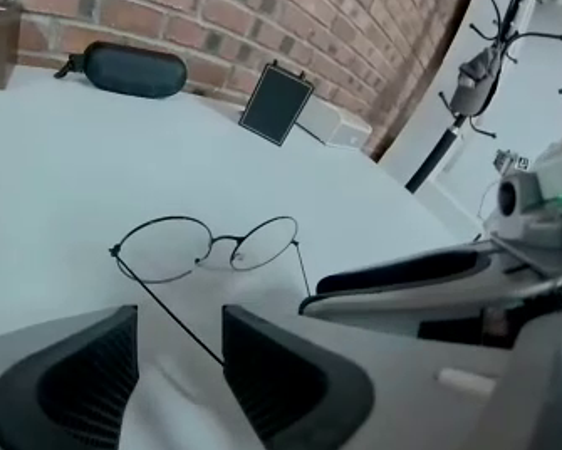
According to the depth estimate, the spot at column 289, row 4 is 45.0 cm from the camera.
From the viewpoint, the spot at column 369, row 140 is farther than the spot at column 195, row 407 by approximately 116.8 cm.
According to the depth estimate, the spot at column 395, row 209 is 55.9 cm from the camera.
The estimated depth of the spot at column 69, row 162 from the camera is 15.3 cm.
